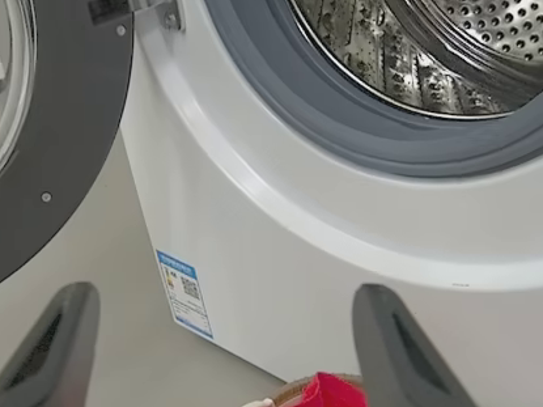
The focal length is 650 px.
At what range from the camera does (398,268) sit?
0.534 meters

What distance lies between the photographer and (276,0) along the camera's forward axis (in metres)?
0.595

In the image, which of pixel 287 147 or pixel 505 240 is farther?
pixel 287 147

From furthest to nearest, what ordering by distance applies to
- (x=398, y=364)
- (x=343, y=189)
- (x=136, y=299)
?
(x=136, y=299) > (x=343, y=189) > (x=398, y=364)

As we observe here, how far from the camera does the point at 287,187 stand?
59.6 cm

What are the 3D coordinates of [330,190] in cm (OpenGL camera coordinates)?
(4.9, 1.0, -56.5)

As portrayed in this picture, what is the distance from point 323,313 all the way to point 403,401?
0.539m

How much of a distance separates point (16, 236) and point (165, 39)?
9.08 inches

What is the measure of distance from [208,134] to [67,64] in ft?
0.489

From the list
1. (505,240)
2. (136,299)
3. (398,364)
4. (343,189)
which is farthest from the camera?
(136,299)

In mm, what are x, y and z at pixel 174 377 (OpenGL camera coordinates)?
(-124, -222, -795)

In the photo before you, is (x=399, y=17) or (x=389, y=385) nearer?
(x=389, y=385)

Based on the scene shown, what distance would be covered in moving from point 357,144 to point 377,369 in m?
0.441

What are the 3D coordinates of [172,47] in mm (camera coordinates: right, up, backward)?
(-96, 147, -612)

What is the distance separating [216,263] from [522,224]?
0.338 meters

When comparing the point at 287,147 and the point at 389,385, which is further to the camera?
the point at 287,147

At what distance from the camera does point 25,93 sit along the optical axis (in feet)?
1.698

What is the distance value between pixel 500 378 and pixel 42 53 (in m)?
0.449

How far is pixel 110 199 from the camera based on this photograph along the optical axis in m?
1.225

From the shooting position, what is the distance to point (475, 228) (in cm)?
48.9

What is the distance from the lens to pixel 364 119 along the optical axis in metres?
0.544

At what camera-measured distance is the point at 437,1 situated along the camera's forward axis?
0.843m

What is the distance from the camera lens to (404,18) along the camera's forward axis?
845mm
